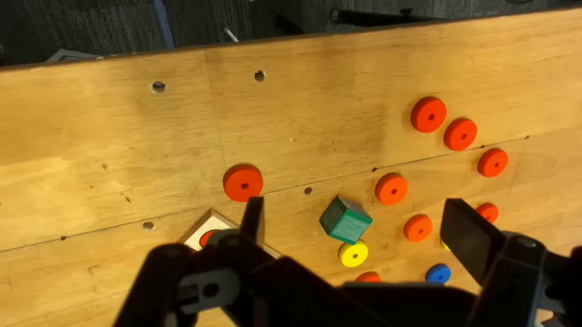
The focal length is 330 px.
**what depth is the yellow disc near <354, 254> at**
About 41 cm.

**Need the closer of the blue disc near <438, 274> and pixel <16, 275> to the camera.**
Pixel <16, 275>.

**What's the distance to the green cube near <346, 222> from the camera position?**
About 35 cm.

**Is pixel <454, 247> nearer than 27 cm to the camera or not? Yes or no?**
Yes.

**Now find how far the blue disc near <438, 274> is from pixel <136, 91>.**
About 45 cm.

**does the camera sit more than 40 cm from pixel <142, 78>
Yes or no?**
No.

